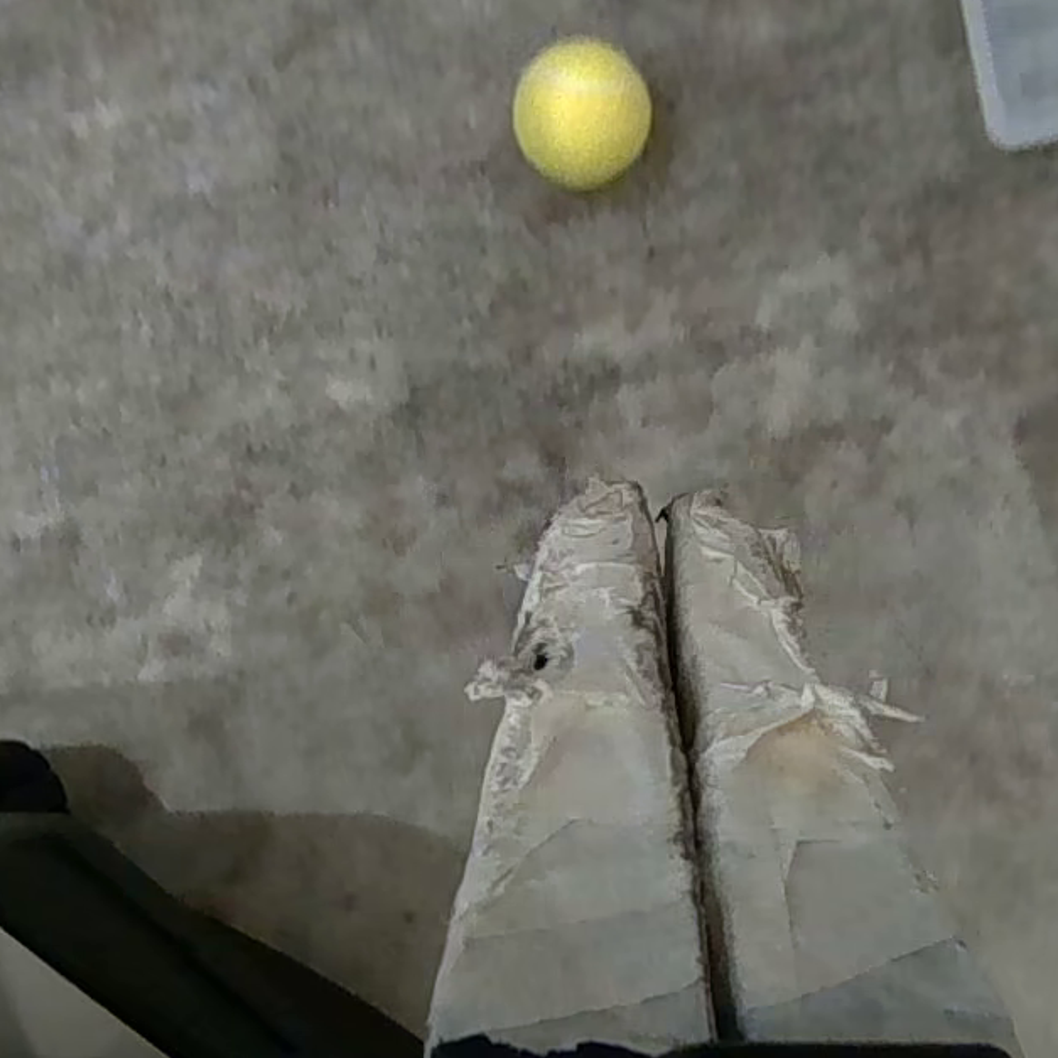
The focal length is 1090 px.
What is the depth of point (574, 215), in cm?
56.0
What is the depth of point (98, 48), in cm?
57.4
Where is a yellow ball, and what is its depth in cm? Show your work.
Position in the image: (584, 91)
Opposite edges: (531, 62), (631, 163)
Apparent size = sqrt((631 - 531)^2 + (163 - 62)^2) = 142 px
Real size: about 6.6 cm
Depth = focal length * real size / apparent size = 1090 * 6.6 / 142 = 50.7 cm
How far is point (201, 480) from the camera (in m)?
0.581
